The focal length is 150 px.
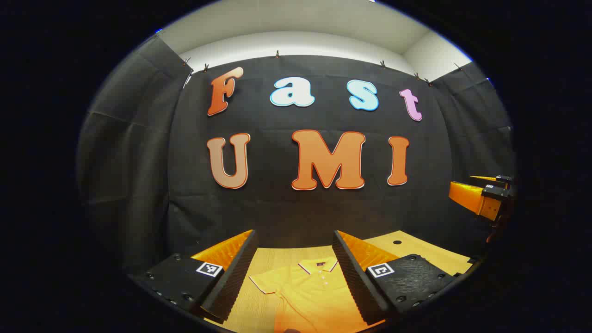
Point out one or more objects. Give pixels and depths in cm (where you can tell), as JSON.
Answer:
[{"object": "short sleeve", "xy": [268, 281]}, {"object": "pale ceiling", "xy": [297, 27]}, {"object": "black cloth wall", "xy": [286, 208], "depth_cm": 71.1}, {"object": "shirt", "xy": [307, 296]}]

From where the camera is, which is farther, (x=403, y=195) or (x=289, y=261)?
(x=403, y=195)

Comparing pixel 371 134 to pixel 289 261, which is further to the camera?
pixel 371 134

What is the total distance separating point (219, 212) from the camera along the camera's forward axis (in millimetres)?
697

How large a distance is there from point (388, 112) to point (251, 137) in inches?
33.66

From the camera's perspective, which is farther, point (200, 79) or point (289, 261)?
point (200, 79)

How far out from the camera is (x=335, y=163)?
706 mm

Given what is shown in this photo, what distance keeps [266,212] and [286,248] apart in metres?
0.265

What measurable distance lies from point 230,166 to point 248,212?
28.7 centimetres

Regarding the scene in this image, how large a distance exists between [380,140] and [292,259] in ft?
2.846

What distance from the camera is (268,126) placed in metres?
0.727

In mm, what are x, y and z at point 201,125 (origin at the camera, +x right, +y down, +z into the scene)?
(-571, -299, 734)

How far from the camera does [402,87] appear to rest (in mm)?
768

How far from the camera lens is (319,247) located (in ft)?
2.323

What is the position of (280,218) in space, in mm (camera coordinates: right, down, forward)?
(-73, 286, 710)

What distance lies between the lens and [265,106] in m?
0.736

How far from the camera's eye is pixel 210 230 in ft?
2.202

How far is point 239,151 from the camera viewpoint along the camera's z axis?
712 mm
